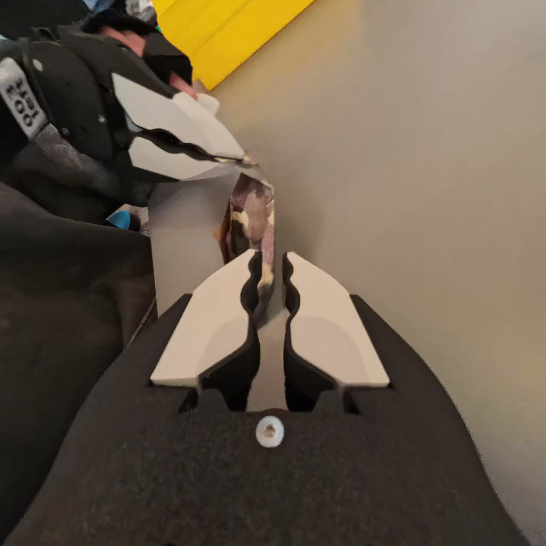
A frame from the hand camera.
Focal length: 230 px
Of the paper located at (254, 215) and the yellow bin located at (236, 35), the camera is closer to the paper.
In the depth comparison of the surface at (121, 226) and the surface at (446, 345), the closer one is the surface at (446, 345).
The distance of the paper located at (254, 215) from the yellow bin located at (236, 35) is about thirty-four centimetres.
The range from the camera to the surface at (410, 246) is seventeen centimetres.
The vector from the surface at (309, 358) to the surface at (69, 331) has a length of twenty-seven centimetres.
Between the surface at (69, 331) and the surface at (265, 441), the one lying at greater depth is the surface at (69, 331).
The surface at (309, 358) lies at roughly seven centimetres from the camera.
